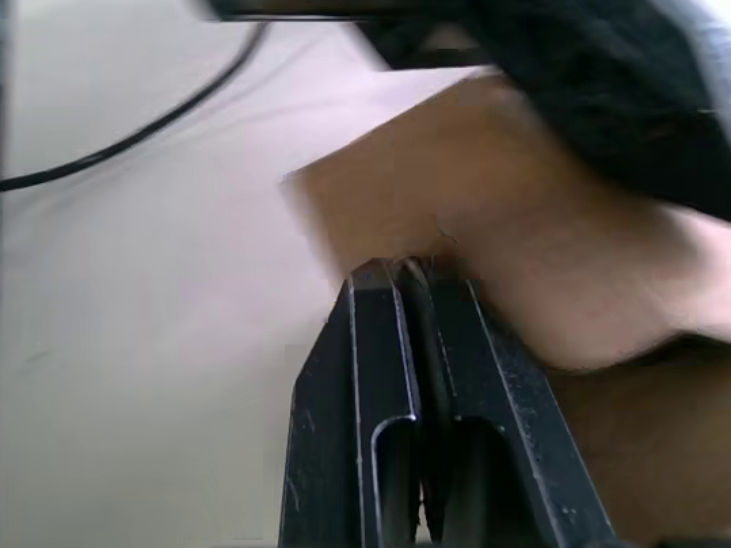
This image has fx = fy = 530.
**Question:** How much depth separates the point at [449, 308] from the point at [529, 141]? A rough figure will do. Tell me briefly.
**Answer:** 3 cm behind.

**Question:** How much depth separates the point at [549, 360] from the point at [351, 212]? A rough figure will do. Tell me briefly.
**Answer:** 3 cm behind.

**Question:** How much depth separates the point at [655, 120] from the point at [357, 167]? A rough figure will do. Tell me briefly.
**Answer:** 3 cm behind.

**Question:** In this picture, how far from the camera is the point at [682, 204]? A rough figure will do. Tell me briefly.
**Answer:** 9 cm or so.

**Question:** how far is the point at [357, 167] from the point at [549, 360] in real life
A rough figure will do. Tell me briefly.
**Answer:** Roughly 6 cm in a straight line.

